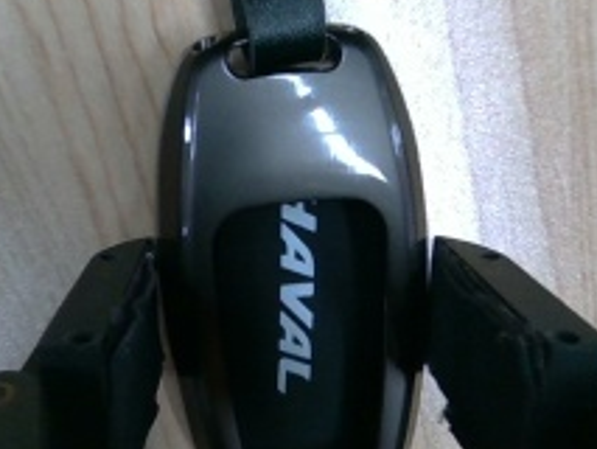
Assess if the surface at (225, 169) is at a larger distance from the camera than the surface at (458, 29). Reply YES or NO.
NO

I'm trying to figure out if the surface at (567, 35) or the car key fob at (292, 262) is closer to the camera. Which? Use a full sentence.
Depth-wise, of the surface at (567, 35) and the car key fob at (292, 262), the nearer is the car key fob at (292, 262).

What's the spatial distance between the car key fob at (292, 262) and the surface at (458, 29)? Use a full sentence.
Taking depth into account, the car key fob at (292, 262) and the surface at (458, 29) are 2.0 inches apart.

